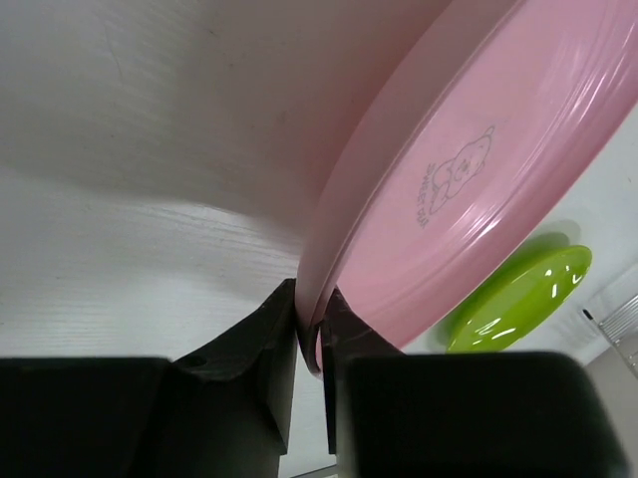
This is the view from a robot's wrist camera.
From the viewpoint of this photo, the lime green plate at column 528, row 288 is 33.7 cm away.
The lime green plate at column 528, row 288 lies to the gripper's right.
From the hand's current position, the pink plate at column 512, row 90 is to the right.
